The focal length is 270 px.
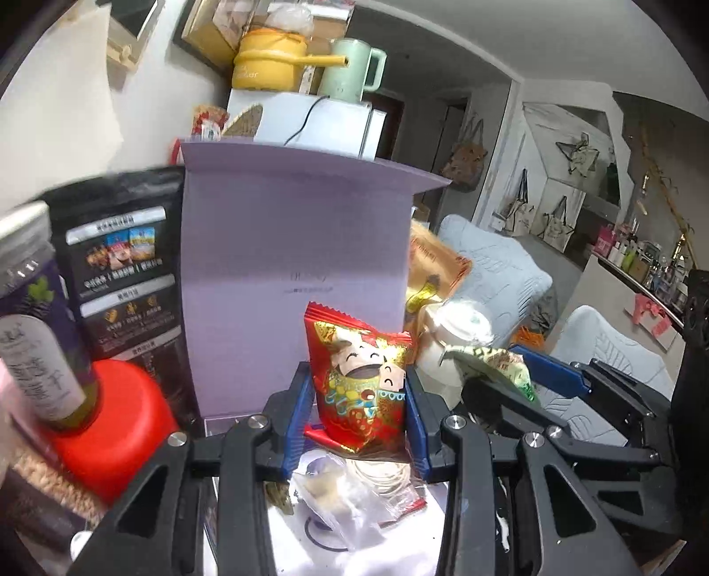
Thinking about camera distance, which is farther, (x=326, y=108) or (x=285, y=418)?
(x=326, y=108)

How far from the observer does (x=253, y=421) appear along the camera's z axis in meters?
0.077

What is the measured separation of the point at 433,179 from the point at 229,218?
7.04 inches

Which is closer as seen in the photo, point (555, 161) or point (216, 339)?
point (216, 339)

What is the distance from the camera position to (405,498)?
231 millimetres

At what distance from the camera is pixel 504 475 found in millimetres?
60

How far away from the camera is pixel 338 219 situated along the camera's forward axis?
0.239 metres

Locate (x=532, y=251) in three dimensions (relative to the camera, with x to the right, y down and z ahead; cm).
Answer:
(156.4, -42.2, 197.2)

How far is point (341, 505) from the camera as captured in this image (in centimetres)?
17.1

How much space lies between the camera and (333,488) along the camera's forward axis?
0.181 meters

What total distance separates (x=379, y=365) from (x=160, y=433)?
142 mm

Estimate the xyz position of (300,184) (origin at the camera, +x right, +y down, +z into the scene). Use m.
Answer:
(-0.045, -0.098, 0.215)

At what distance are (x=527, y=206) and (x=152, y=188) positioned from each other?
7.524 feet

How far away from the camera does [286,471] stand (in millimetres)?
65

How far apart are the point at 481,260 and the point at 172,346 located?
73.8 cm

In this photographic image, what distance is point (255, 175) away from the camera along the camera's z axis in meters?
0.195

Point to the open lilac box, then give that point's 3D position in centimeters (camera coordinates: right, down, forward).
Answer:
[292,275], at (-5.3, -2.1, 23.1)

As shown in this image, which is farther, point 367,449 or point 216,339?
point 216,339
